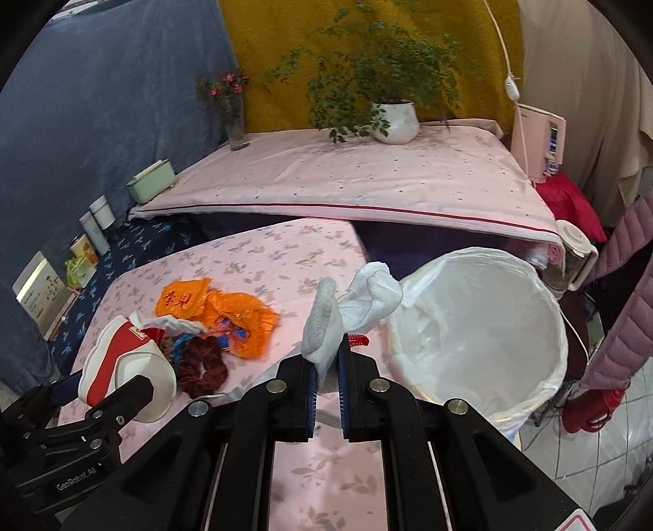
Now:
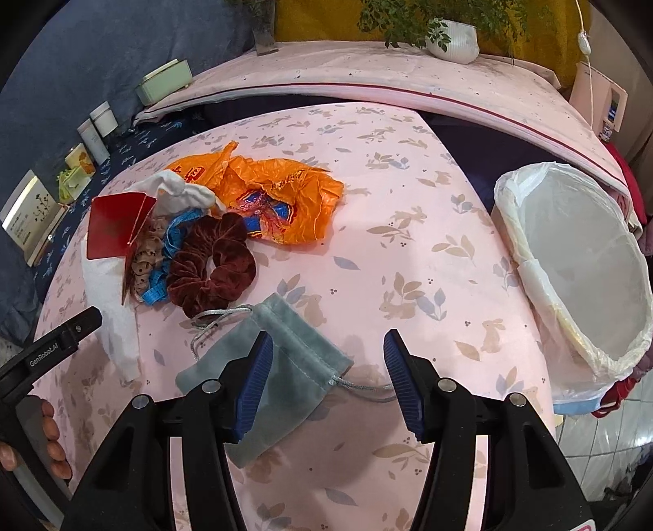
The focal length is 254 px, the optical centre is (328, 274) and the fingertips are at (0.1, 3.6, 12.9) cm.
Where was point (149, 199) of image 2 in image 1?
[160, 331]
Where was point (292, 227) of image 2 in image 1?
[248, 345]
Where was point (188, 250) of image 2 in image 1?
[187, 359]
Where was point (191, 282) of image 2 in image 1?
[191, 380]
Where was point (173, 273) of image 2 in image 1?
[180, 373]
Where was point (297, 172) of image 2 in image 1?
[247, 310]
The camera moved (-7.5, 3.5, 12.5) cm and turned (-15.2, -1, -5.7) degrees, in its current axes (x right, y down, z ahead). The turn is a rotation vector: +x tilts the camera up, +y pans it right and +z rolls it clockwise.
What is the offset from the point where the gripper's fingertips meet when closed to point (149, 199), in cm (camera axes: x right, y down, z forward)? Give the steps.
Match in image 1: (160, 331)
Lens distortion: too large to triangulate
Estimated depth: about 14.6 cm
Right of the camera: about -13.1 cm
Down from the camera: about -5.5 cm
From the fingertips = (right, down, depth) - fingertips = (-13.1, -5.5, 14.6) - (0.1, 3.6, 12.9) = (-13.2, -9.1, 1.7) cm
Is that point where the fingertips would close? no
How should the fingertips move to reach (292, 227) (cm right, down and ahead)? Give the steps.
Match in image 1: (248, 345)
Lens distortion: too large to triangulate
Estimated depth: about 19.8 cm
Right of the camera = (x - centre x) * depth / focal length = (292 - 328) * 19.8 / 254 = -2.8 cm
Down from the camera = (y - centre y) * depth / focal length = (227 - 274) * 19.8 / 254 = -3.7 cm
From the fingertips = (right, down, depth) - fingertips = (-2.8, -3.7, 19.8) - (0.1, 3.6, 12.9) = (-2.9, -7.3, 6.9) cm
Is that point where the fingertips would close? no
